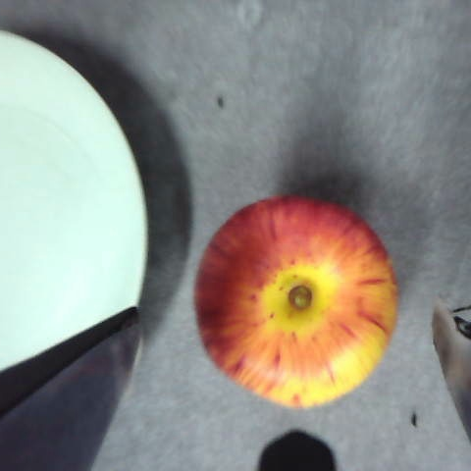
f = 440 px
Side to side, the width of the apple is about 6.5 cm.
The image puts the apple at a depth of 13.9 cm.
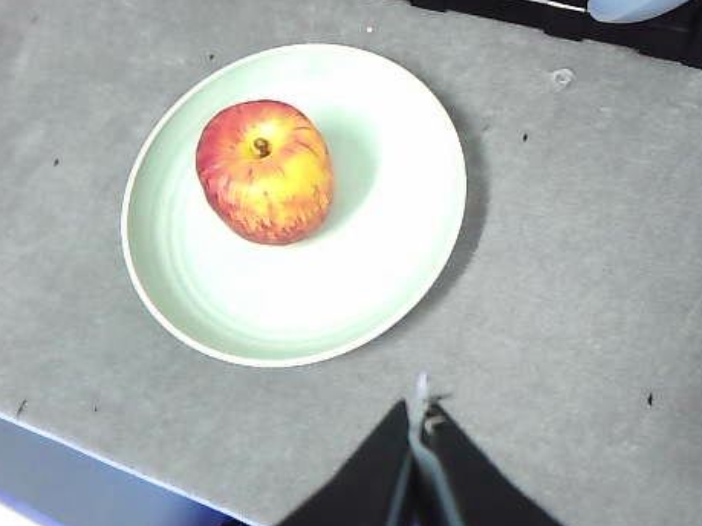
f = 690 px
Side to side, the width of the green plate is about 19.9 cm.
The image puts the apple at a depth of 35.8 cm.
